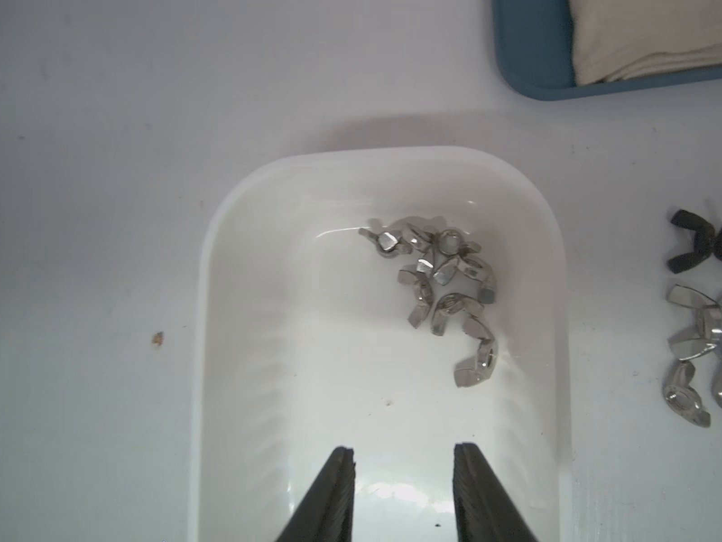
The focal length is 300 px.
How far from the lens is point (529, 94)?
18.7 cm

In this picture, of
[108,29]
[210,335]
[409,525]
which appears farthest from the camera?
[108,29]

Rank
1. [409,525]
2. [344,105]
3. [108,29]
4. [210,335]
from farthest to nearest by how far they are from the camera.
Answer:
[108,29], [344,105], [409,525], [210,335]

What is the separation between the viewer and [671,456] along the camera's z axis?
16.2 centimetres

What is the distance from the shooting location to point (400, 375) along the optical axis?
0.189m

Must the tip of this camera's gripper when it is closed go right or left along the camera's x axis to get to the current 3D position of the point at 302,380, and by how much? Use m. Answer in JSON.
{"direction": "left", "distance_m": 0.046}

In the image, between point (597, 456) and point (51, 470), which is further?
point (51, 470)

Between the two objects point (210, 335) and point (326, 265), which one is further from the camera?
point (326, 265)

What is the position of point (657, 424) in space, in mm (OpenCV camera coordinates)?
(167, 81, 164)

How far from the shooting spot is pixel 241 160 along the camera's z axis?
22.3 centimetres

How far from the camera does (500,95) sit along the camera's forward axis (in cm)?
19.6

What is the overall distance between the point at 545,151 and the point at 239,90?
0.216 metres

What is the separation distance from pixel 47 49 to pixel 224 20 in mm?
158

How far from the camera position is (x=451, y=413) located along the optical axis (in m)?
0.182

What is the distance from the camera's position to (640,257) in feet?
0.569

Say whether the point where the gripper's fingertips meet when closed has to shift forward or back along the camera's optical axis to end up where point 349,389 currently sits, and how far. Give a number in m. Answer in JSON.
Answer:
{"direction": "forward", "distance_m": 0.101}

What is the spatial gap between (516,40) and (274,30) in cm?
16.9

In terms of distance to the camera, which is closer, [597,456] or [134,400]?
[597,456]

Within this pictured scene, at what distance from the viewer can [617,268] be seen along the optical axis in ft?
0.574

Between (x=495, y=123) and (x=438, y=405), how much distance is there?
0.558 ft

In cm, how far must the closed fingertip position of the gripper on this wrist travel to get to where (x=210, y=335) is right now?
10.4

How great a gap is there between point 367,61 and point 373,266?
13.4cm

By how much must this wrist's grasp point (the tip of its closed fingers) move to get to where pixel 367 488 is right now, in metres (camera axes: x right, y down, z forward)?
(-0.003, 0.074, 0.093)

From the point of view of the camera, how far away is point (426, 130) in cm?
20.2

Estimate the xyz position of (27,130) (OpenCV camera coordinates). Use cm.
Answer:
(-27.1, -10.6, 25.7)

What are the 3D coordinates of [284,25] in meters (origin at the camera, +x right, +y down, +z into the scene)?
(-0.056, -0.167, 0.227)

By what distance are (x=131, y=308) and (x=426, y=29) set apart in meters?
0.279
